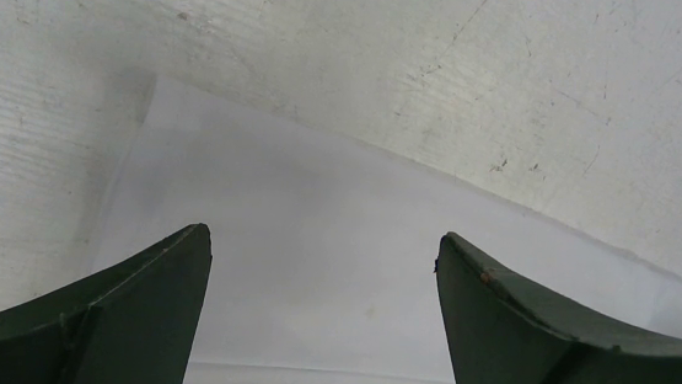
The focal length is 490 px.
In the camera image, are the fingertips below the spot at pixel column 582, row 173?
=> yes
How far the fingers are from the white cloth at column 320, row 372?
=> 142mm
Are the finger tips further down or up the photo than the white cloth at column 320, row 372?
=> up
